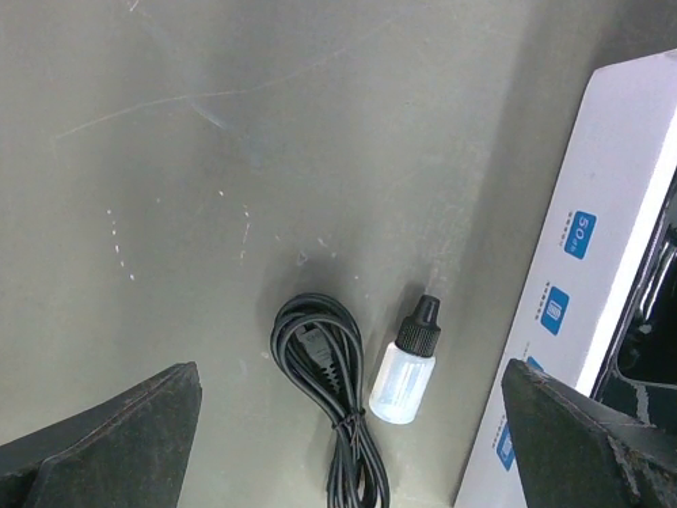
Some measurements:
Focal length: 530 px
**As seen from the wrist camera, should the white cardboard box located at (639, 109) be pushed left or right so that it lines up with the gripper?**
left

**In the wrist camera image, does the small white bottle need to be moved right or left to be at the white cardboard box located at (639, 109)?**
right

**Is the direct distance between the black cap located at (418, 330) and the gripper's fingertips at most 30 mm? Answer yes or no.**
no

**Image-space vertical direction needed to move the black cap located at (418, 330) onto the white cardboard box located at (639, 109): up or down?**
up

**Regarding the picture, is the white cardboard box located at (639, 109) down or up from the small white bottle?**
up

